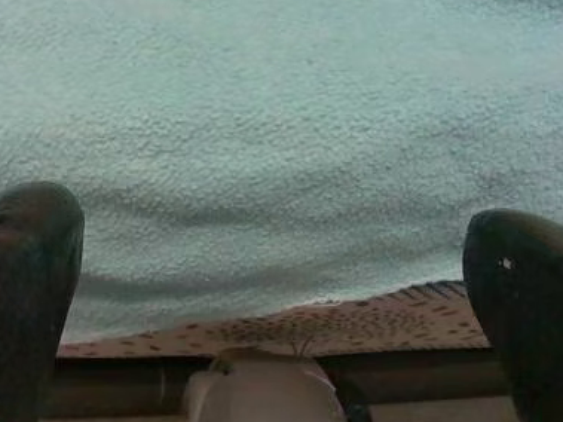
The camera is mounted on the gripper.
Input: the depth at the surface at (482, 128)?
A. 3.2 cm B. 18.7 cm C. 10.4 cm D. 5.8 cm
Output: B. 18.7 cm
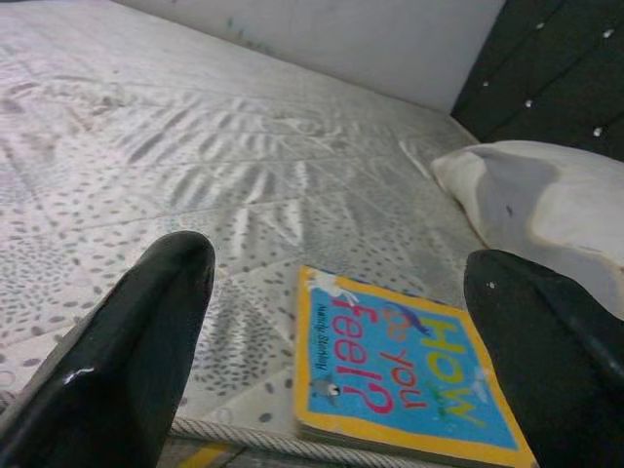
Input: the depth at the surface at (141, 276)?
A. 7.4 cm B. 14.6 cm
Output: A. 7.4 cm
